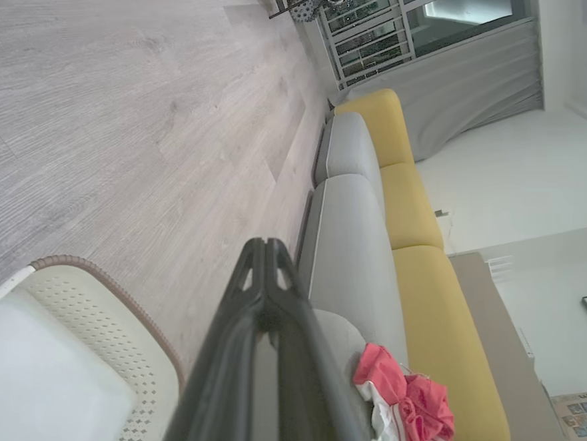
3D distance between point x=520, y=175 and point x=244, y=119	8.7 feet.
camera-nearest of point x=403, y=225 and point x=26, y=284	Point x=26, y=284.
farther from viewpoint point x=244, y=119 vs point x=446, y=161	Point x=446, y=161.
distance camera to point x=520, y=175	9.4 feet.
